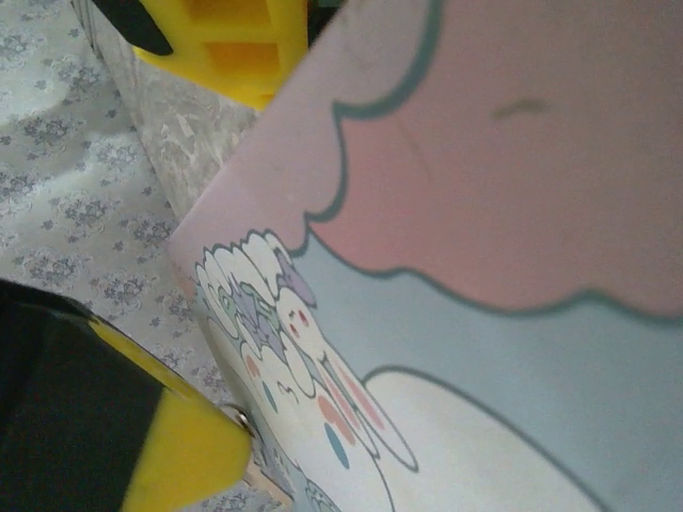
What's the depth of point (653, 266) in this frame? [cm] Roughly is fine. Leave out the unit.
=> 3
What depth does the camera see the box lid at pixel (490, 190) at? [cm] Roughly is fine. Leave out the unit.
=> 4
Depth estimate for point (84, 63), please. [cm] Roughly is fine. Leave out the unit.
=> 57
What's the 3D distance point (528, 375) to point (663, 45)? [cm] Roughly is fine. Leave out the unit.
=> 3
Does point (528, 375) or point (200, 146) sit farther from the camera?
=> point (200, 146)
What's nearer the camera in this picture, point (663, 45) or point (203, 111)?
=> point (663, 45)
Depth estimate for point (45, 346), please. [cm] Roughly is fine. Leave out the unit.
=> 10
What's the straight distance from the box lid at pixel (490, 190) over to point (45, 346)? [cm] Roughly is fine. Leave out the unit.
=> 11
